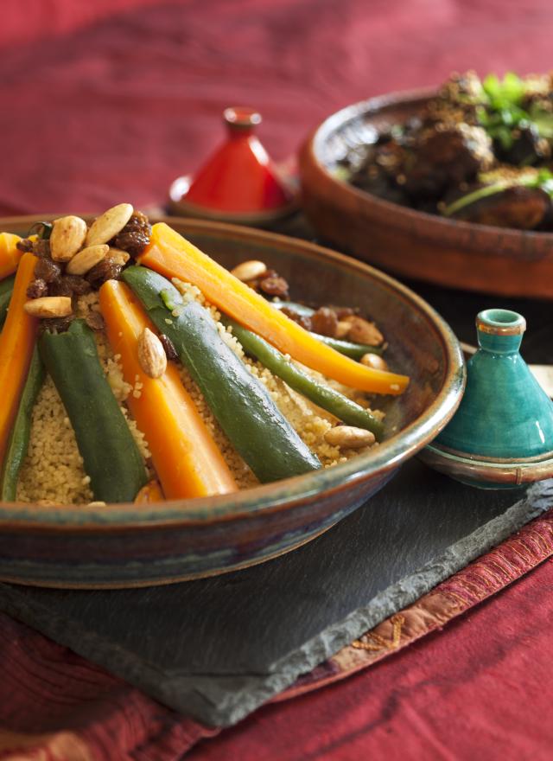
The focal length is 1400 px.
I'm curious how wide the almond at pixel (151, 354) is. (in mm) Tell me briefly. The almond at pixel (151, 354) measures 11 mm across.
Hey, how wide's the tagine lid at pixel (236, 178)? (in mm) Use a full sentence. A grasp on the tagine lid at pixel (236, 178) requires a jaw opening of about 67 mm.
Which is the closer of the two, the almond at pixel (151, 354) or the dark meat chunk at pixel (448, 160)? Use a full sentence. Comparing the almond at pixel (151, 354) with the dark meat chunk at pixel (448, 160), the nearer to the camera is the almond.
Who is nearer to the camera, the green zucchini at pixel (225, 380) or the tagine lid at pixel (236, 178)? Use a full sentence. The nearer to the camera, of the green zucchini at pixel (225, 380) and the tagine lid at pixel (236, 178), is the green zucchini.
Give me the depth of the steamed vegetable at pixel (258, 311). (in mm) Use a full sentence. The distance between the lens and the steamed vegetable at pixel (258, 311) is 645 mm.
